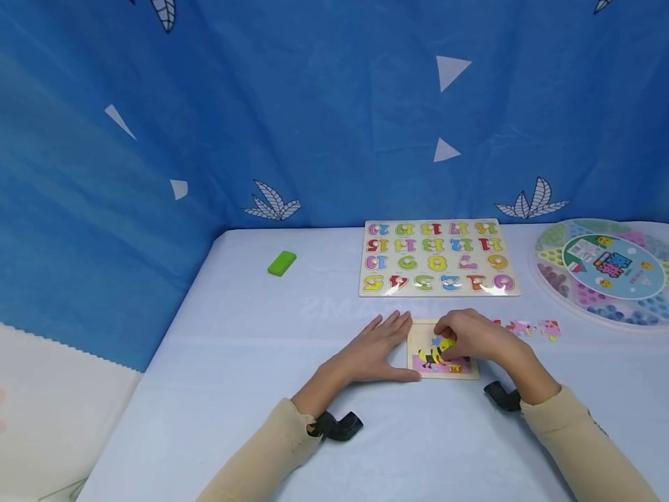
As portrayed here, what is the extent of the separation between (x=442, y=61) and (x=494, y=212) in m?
0.362

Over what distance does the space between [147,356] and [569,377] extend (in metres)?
0.675

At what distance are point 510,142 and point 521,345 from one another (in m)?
0.387

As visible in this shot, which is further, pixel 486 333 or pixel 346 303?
pixel 346 303

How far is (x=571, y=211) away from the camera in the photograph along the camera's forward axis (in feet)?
2.043

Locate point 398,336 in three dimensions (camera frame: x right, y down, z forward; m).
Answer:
(0.104, 0.154, 0.508)

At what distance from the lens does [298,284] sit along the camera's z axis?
64.9 cm

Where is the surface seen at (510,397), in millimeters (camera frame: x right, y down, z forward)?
(241, 224, 412)

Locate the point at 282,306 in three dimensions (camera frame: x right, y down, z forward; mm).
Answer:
(-94, 115, 616)

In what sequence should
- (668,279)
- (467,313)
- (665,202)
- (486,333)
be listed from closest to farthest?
(486,333) < (467,313) < (668,279) < (665,202)

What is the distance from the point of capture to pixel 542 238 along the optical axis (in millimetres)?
606

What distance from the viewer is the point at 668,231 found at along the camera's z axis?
575mm

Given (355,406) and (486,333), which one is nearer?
(486,333)

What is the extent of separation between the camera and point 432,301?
22.24 inches

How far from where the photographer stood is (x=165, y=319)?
62.1cm

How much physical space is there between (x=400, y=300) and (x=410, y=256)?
11.7cm

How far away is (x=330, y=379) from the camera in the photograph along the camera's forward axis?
0.449 metres

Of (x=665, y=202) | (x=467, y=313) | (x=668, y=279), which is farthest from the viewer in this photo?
(x=665, y=202)

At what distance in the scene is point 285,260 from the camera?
0.685 metres

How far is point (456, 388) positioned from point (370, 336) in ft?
0.509

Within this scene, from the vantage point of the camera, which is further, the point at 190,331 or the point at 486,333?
the point at 190,331

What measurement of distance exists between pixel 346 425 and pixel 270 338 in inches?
8.35

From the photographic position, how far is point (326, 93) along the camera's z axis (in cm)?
49.0
